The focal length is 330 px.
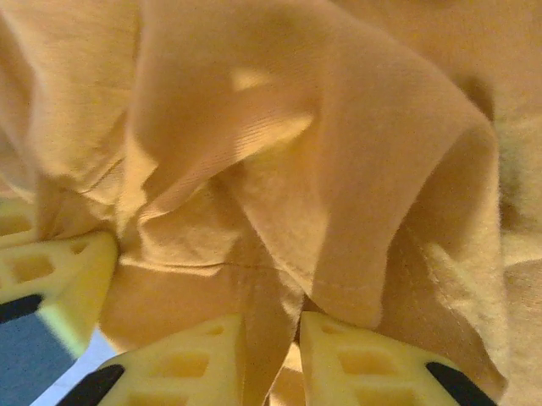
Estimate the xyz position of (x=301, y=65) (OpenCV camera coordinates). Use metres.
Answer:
(0.008, -0.032, 0.077)

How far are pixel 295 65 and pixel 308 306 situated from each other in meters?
0.06

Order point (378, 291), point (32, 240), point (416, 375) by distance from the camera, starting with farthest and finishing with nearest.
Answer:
1. point (32, 240)
2. point (378, 291)
3. point (416, 375)

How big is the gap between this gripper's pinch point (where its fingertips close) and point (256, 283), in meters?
0.01

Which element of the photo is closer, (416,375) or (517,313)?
(416,375)

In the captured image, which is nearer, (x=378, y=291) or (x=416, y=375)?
(x=416, y=375)

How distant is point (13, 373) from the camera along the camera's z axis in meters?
0.09

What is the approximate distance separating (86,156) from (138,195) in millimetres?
18

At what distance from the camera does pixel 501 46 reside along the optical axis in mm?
73

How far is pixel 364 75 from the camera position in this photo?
0.238 feet

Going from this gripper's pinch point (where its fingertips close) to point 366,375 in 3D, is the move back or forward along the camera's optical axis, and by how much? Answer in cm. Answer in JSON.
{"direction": "back", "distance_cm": 3.3}

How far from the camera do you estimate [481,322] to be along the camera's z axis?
8.3 centimetres

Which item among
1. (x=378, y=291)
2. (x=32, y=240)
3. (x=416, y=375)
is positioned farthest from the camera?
(x=32, y=240)

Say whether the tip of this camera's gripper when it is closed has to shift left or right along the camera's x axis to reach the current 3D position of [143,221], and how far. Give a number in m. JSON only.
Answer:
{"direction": "left", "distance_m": 0.038}

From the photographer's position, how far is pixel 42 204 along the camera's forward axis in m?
0.10

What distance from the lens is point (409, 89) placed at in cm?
7.0

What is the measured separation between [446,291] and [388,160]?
38 millimetres

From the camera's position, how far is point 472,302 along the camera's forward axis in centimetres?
8.2

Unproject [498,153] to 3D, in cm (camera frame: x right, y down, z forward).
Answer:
(5.1, -1.1, 7.2)

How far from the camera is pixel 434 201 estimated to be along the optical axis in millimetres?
80

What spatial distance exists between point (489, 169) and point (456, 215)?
0.041ft

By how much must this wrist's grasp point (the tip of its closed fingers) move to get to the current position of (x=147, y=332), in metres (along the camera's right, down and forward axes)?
(-0.042, 0.009, 0.019)

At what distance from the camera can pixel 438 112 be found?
69mm

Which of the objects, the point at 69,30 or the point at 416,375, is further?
the point at 69,30

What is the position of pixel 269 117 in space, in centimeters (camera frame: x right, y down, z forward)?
(0.1, -2.1, 7.9)
